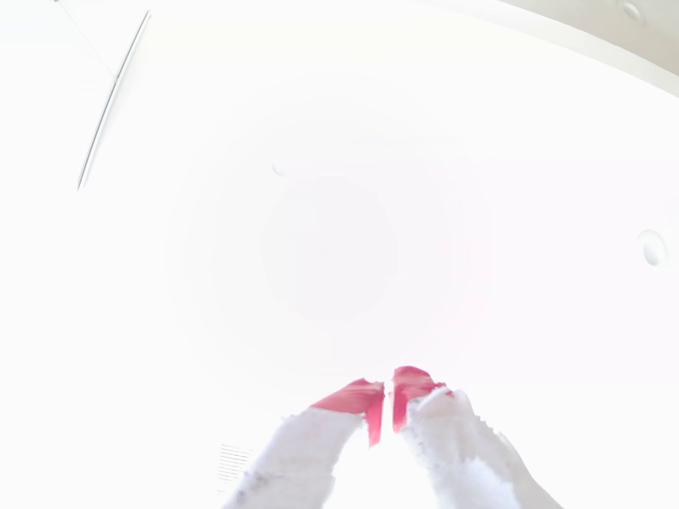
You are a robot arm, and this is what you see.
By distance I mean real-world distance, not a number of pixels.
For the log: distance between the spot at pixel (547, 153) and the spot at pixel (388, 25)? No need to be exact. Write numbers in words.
eighteen centimetres
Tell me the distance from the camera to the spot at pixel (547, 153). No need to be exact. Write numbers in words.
forty-seven centimetres
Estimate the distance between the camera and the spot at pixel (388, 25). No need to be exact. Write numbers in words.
forty-eight centimetres
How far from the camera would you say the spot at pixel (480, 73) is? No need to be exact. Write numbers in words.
forty-eight centimetres
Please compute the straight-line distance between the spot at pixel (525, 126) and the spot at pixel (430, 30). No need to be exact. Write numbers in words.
twelve centimetres
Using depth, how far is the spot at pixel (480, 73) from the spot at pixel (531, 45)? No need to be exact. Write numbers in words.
six centimetres
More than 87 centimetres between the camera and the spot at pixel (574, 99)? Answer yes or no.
no
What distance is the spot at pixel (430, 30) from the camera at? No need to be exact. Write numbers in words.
forty-eight centimetres
